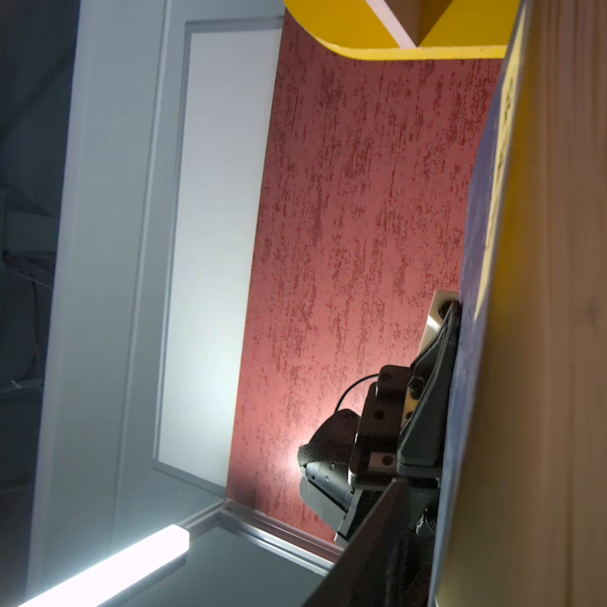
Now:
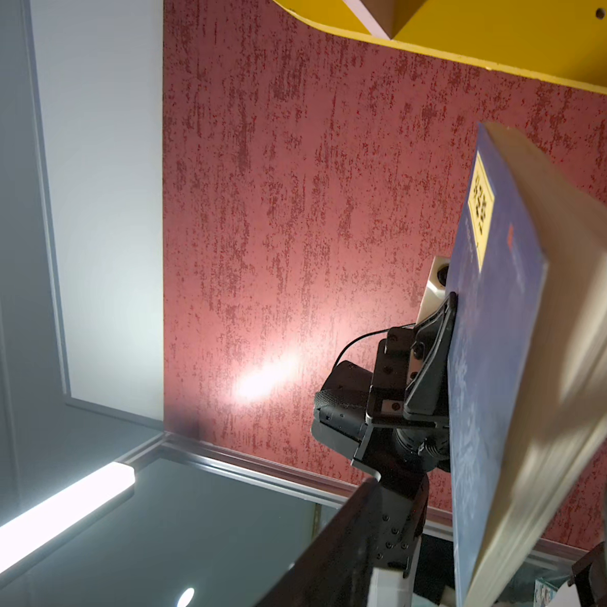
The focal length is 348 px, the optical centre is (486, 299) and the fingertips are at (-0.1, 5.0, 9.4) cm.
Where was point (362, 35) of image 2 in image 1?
[391, 51]
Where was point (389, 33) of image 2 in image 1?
[416, 40]
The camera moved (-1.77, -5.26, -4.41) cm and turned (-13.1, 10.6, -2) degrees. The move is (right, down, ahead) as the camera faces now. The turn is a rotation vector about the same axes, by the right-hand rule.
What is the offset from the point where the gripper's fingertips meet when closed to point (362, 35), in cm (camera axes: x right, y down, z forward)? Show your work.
Same point in image 1: (391, 51)
Lens distortion: small
Without the rotation = (391, 51) rotated by (13.1, -10.6, 2) degrees = (297, -132)
Shift in y = -132 - 35 = -167 px
Pixels from centre = -132 - 299 = -431 px
Depth = (focal length · move down - pixels from centre · move ahead) / shift = (348 · (-5.26) - (-431) · (-4.41)) / (-167) = (-1830.48 - 1900.71) / (-167) = -3731.19 / (-167) = 22.3 cm
Right of the camera ≈ -8.0 cm
Down from the camera ≈ -15.9 cm
From the fingertips = (right, down, depth) - fingertips = (-8.0, -15.9, 22.3) - (-0.1, 5.0, 9.4) = (-7.9, -20.9, 12.9) cm
If I closed now, would that point be between the fingertips? no
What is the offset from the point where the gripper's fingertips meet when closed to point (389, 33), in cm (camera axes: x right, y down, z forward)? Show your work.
Same point in image 1: (416, 40)
Lens distortion: small
Without the rotation = (416, 40) rotated by (13.1, -10.6, 2) degrees = (332, -142)
Shift in y = -142 - 33 = -175 px
Pixels from centre = -142 - 299 = -441 px
Depth = (focal length · move down - pixels from centre · move ahead) / shift = (348 · (-5.26) - (-441) · (-4.41)) / (-175) = (-1830.48 - 1944.81) / (-175) = -3775.29 / (-175) = 21.6 cm
Right of the camera ≈ -6.0 cm
Down from the camera ≈ -15.5 cm
From the fingertips = (right, down, depth) - fingertips = (-6.0, -15.5, 21.6) - (-0.1, 5.0, 9.4) = (-5.9, -20.5, 12.2) cm
If I closed now, would that point be between the fingertips? no
